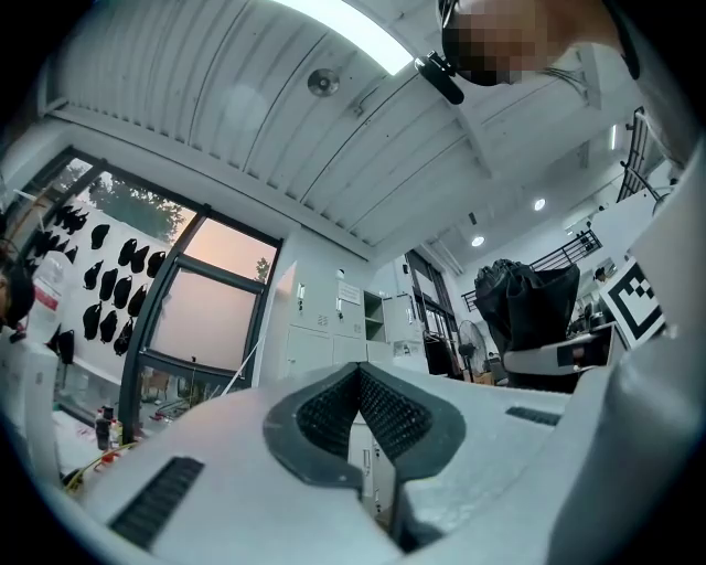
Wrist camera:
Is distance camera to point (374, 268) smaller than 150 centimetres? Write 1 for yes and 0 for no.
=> 0
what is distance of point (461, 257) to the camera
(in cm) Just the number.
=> 578.1
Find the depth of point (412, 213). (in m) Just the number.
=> 1.995
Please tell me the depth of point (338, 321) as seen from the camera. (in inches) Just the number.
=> 43.1
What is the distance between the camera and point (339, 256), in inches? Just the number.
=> 82.9
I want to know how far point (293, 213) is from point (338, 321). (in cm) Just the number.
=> 138.5
